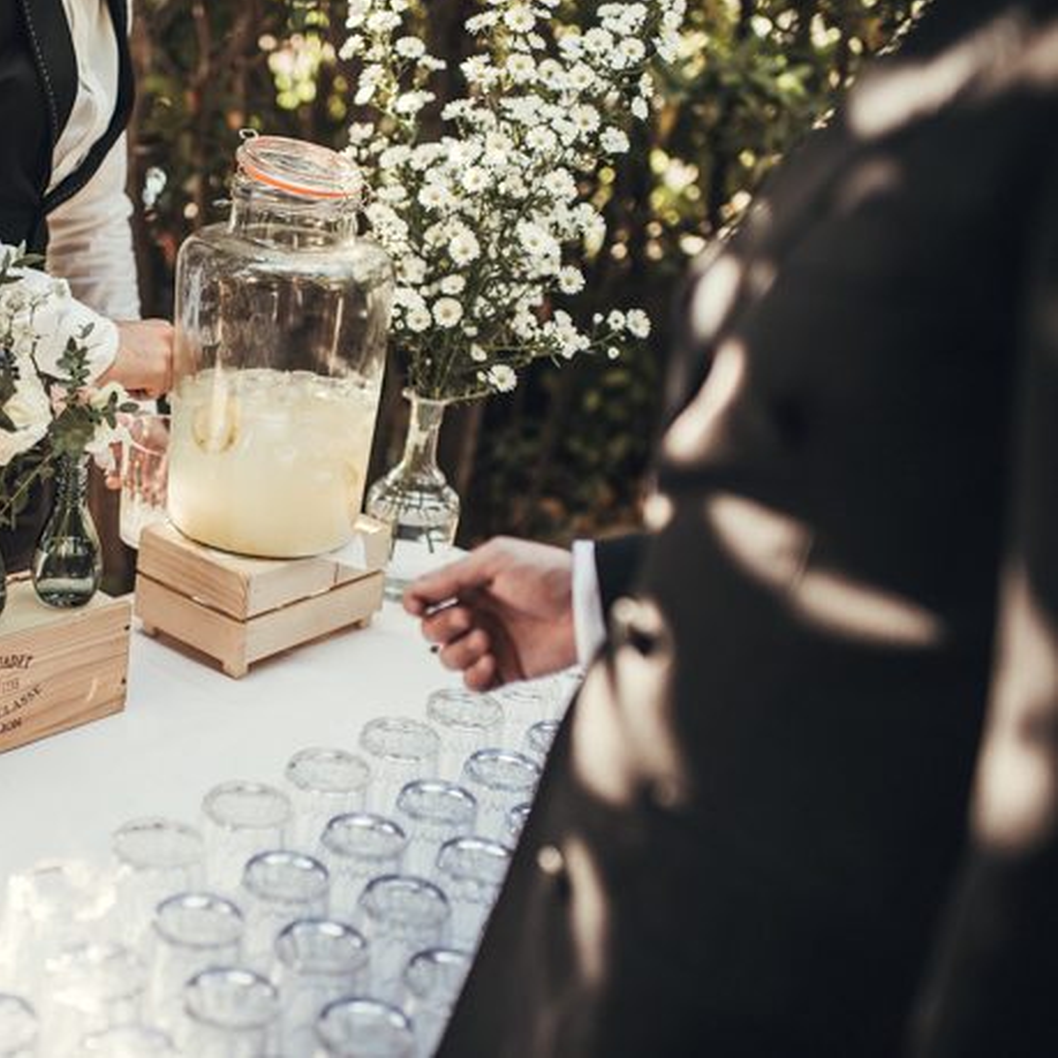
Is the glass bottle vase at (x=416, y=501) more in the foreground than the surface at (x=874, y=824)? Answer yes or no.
no
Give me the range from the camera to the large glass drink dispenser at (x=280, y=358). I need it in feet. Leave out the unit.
7.4
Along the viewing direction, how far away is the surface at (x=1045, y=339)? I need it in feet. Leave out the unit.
4.3
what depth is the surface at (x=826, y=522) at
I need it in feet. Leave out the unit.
4.7
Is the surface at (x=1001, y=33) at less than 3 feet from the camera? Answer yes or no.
no
